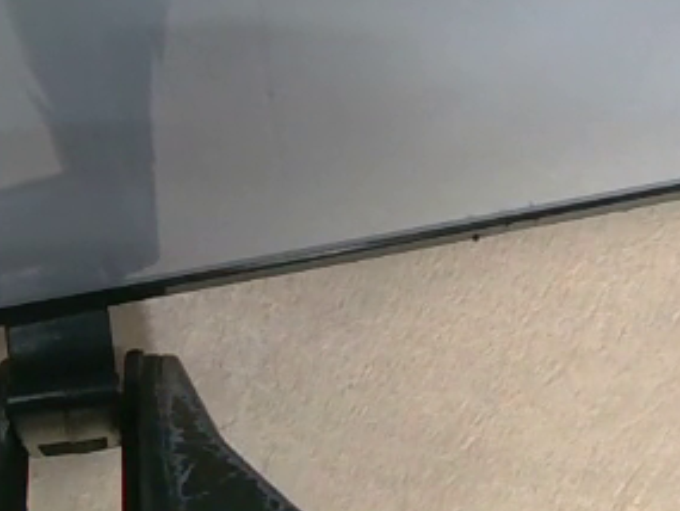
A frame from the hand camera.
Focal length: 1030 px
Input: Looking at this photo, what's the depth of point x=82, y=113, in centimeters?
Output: 14.0 cm
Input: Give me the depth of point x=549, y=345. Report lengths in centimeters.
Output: 18.0 cm
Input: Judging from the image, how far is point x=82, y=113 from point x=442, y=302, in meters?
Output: 0.065 m
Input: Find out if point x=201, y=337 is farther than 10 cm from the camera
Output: yes
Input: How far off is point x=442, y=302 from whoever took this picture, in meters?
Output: 0.169 m
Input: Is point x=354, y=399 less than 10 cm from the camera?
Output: no
